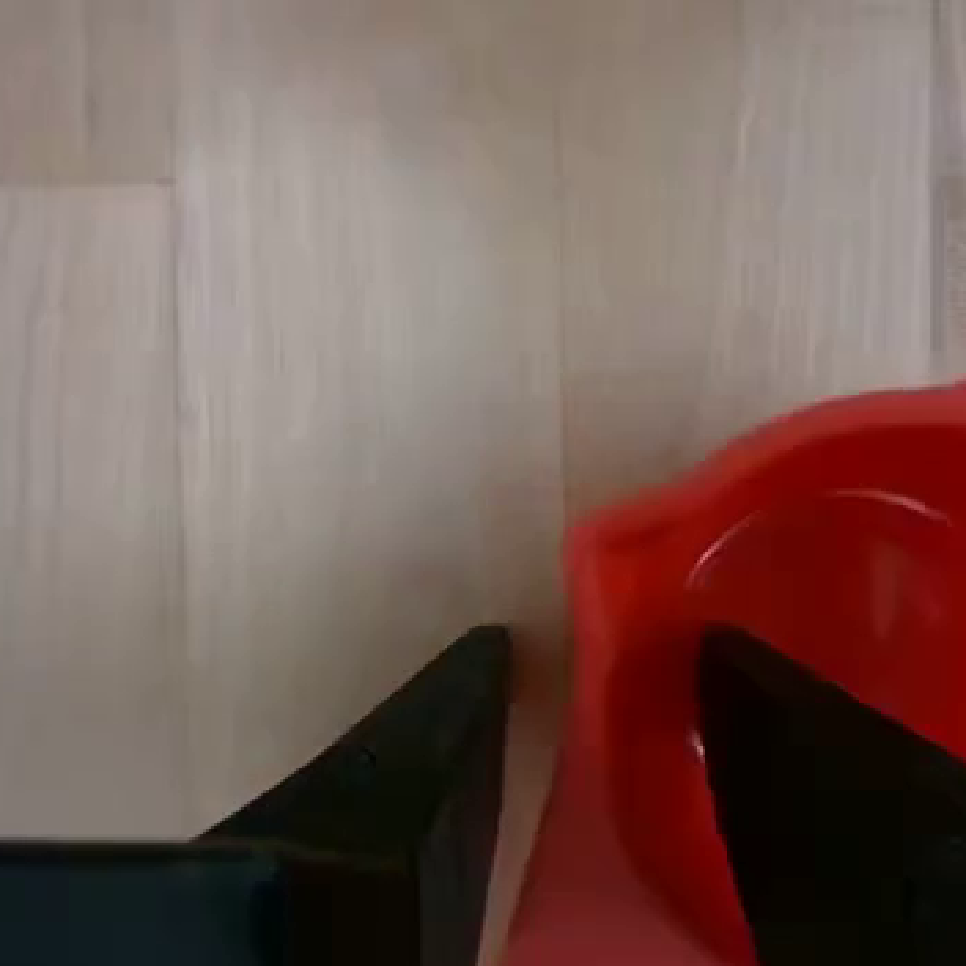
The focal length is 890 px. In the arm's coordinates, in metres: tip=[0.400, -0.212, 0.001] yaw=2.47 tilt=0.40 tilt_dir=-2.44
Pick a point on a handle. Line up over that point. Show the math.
Handle: pixel (574, 893)
Spot straight below the gripper: (597, 658)
Offset right in the picture ≈ -0.003 m
Offset up in the picture ≈ -0.030 m
Picture right, in the arm's axes = (cos(yaw), sin(yaw)) = (cos(2.47), sin(2.47)) = (-0.783, 0.622)
Picture up, in the arm's axes = (-sin(yaw), cos(yaw)) = (-0.622, -0.783)
Move = offset right * picture right + offset up * picture up = -0.003 * (-0.783, 0.622) + (-0.030) * (-0.622, -0.783) = (0.021, 0.022) m
Target = tip + move = (0.400, -0.212) + (0.021, 0.022) = (0.421, -0.190) m
Distance to move = sqrt(0.021^2 + 0.022^2) = 0.030 m
Lined up already (within 0.02 m)? 0.030 >= 0.02, so no
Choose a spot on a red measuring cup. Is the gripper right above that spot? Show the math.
Red measuring cup: pixel (950, 605)
Spot straight below the gripper: (597, 658)
Offset right in the picture ≈ 0.045 m
Offset up in the picture ≈ 0.005 m
Picture right, in the arm's axes = (cos(yaw), sin(yaw)) = (cos(2.47), sin(2.47)) = (-0.783, 0.622)
Picture up, in the arm's axes = (-sin(yaw), cos(yaw)) = (-0.622, -0.783)
Move = offset right * picture right + offset up * picture up = 0.045 * (-0.783, 0.622) + 0.005 * (-0.622, -0.783) = (-0.038, 0.024) m
Target = tip + move = (0.400, -0.212) + (-0.038, 0.024) = (0.362, -0.188) m
Distance to move = sqrt((-0.038)^2 + 0.024^2) = 0.045 m
Lined up (within 0.02 m)? 0.045 >= 0.02, so no
